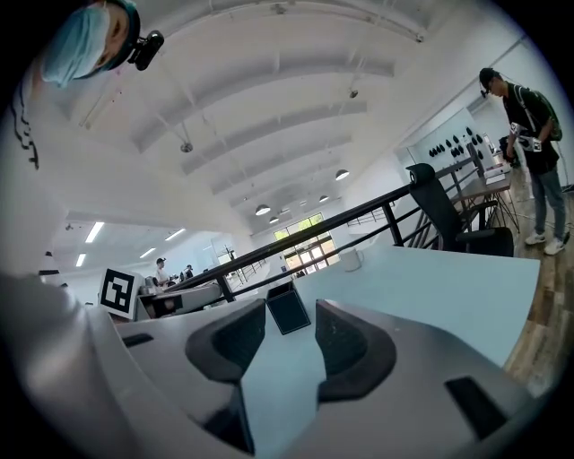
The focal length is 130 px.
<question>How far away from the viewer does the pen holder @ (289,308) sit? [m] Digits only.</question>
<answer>0.34</answer>
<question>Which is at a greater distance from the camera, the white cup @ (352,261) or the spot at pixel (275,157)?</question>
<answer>spot at pixel (275,157)</answer>
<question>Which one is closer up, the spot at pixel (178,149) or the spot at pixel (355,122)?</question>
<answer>spot at pixel (178,149)</answer>
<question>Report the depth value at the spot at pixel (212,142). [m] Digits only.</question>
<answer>2.67</answer>
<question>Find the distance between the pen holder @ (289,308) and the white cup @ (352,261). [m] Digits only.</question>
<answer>0.37</answer>
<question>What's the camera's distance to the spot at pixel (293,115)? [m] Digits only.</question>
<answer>2.87</answer>
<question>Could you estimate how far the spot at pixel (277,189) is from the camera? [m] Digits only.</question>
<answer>5.71</answer>
